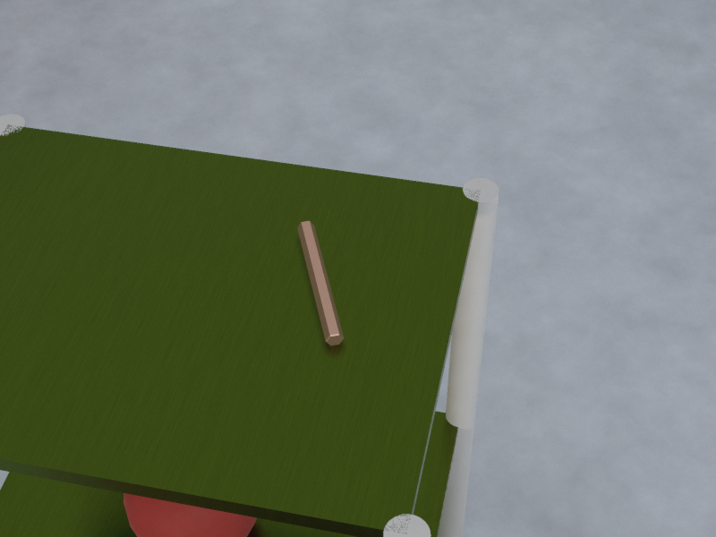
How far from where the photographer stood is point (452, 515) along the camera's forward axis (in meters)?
0.877

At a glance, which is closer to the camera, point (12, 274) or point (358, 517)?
point (358, 517)

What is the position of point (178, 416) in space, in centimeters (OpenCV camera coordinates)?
(-8.4, 6.9, 54.8)

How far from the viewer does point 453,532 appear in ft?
2.935

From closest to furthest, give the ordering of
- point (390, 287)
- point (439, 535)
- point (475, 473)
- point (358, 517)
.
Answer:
point (358, 517) < point (390, 287) < point (439, 535) < point (475, 473)

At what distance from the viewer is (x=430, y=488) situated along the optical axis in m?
0.764

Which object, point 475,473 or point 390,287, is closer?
point 390,287

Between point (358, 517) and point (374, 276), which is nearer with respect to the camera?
point (358, 517)

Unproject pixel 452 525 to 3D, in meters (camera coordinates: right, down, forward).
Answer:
(0.071, 0.195, 0.887)

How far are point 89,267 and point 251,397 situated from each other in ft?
0.414

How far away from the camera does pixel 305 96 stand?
141.0cm

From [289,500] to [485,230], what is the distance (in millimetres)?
220

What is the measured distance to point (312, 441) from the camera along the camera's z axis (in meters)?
0.537

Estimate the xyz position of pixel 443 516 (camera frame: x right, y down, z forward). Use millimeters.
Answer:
(64, 187, 883)

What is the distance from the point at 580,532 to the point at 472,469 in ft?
0.354

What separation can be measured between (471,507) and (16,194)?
0.516 meters

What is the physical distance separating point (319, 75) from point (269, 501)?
0.984m

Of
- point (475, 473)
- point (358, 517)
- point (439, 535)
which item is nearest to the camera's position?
point (358, 517)

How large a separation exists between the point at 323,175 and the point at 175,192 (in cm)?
8.4

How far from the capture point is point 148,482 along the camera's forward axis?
522 millimetres

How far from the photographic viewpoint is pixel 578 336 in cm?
114.0

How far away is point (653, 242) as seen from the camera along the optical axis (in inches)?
48.45

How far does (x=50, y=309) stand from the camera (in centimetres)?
59.6
